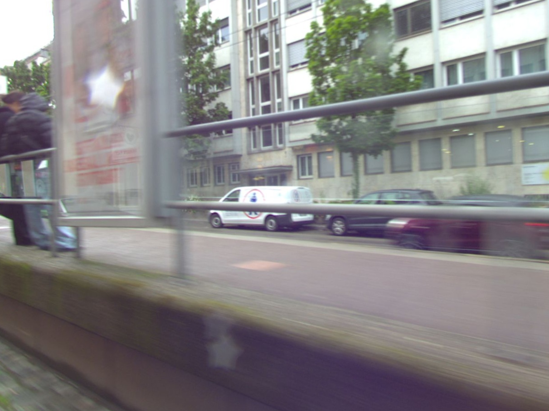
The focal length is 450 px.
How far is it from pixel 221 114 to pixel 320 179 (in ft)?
2.10

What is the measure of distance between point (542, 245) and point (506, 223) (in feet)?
2.63

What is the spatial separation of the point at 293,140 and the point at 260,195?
301mm

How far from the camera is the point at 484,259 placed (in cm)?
943

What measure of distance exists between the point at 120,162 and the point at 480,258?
8.41m

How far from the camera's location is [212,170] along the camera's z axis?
2.48m

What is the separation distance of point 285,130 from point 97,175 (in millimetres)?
1768

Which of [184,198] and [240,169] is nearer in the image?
[240,169]

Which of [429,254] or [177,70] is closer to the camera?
[177,70]

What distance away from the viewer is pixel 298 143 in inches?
78.3

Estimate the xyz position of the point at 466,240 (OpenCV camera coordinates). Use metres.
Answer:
(4.44, 0.79, 10.50)

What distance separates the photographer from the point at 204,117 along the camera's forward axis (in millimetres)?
2391

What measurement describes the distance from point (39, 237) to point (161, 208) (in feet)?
7.56

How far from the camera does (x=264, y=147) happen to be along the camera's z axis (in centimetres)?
220

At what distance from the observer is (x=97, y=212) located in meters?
3.19

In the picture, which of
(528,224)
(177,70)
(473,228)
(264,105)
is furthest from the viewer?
(473,228)

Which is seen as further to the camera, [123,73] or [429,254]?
[429,254]

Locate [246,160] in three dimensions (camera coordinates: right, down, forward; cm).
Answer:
(-14, -22, 226)

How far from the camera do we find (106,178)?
3136mm

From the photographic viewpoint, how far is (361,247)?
11.4m

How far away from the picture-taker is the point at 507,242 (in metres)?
10.1

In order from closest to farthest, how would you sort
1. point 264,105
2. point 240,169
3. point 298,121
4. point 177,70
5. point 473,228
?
1. point 298,121
2. point 264,105
3. point 240,169
4. point 177,70
5. point 473,228

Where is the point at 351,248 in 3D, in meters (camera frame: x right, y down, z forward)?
(1.93, 1.06, 11.50)
